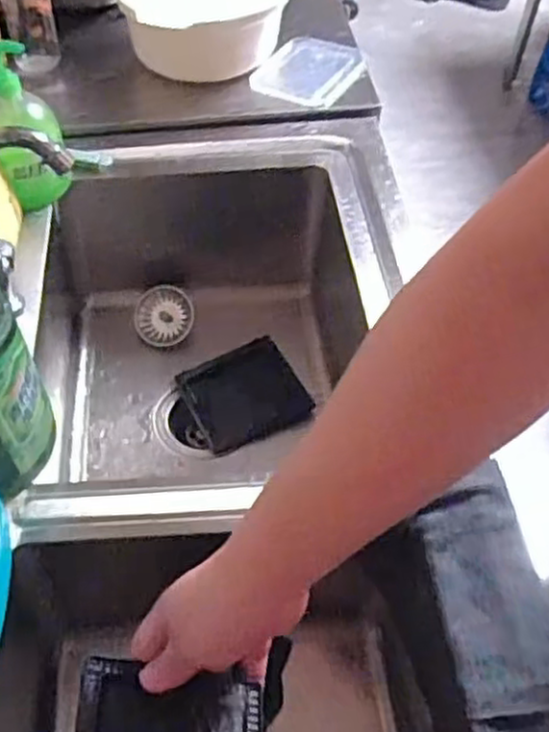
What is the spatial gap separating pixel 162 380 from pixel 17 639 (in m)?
0.339

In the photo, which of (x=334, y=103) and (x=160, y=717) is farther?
(x=334, y=103)

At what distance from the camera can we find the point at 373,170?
0.824 meters

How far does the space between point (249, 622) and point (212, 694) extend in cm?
8.6

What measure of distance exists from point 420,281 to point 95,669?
31.1cm

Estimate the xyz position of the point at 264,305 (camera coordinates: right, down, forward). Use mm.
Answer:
(-14, -76, 942)

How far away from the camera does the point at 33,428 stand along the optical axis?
0.528m

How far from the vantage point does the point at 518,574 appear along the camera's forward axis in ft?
1.747

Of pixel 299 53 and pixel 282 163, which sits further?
pixel 299 53

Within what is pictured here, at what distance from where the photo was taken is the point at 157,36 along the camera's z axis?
0.852 m

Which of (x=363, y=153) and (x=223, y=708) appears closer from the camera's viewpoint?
(x=223, y=708)

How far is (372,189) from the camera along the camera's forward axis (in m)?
0.804

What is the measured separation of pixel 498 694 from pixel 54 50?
89.3 centimetres

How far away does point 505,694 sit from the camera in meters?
0.477

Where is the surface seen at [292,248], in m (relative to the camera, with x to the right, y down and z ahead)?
(0.020, -0.145, 0.922)

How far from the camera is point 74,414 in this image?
0.819 metres

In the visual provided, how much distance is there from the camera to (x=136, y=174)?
0.817 meters

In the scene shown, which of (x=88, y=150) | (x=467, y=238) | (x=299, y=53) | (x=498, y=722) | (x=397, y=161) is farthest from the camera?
(x=397, y=161)

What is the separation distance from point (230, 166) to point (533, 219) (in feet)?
1.753

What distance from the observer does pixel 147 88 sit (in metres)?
0.913

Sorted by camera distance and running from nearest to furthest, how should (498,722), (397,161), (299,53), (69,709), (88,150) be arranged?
(498,722) < (69,709) < (88,150) < (299,53) < (397,161)

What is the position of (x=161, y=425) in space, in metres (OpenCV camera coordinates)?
(-0.132, 0.068, 0.838)

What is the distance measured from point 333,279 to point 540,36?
5.331ft
